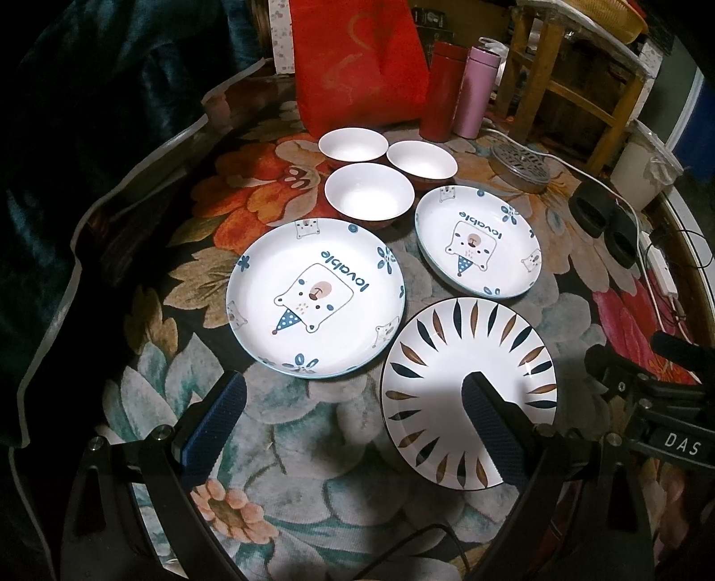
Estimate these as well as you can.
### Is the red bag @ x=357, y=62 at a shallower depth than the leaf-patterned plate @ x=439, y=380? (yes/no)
no

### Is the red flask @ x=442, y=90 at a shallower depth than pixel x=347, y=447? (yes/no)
no

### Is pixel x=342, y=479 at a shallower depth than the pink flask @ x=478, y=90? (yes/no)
yes

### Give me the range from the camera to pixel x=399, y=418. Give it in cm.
23.7 cm

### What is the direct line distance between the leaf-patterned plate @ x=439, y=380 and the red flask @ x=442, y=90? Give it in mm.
484 mm

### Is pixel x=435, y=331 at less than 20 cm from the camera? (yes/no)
no

